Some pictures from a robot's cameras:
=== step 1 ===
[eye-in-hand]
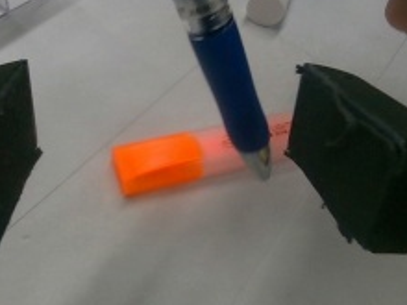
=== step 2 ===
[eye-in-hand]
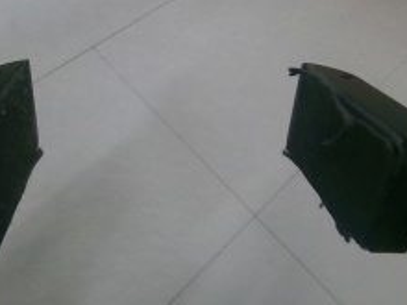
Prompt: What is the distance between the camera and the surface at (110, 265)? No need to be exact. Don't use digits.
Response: Thirteen centimetres

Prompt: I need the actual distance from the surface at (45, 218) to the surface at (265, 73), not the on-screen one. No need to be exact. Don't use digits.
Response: Eleven centimetres

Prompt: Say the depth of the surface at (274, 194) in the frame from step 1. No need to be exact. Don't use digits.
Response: Twenty-one centimetres

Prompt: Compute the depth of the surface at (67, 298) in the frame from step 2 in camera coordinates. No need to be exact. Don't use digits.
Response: Twelve centimetres

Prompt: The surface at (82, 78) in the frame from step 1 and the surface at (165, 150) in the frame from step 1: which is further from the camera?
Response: The surface at (82, 78) in the frame from step 1

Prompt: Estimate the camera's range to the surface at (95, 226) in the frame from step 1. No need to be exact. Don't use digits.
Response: Eighteen centimetres

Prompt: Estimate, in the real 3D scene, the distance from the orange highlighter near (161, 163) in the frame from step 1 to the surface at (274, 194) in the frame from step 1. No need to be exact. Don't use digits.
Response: Six centimetres

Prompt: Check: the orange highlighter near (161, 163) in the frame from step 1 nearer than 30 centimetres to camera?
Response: Yes

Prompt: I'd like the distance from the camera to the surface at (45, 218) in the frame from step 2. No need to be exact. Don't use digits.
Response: Thirteen centimetres

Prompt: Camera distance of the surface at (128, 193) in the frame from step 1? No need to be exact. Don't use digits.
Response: Nineteen centimetres

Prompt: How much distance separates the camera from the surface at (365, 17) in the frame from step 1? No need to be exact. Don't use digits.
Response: Thirty-two centimetres

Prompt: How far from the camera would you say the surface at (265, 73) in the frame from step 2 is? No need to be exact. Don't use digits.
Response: Eighteen centimetres

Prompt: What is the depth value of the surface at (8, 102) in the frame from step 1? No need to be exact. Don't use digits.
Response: Nine centimetres

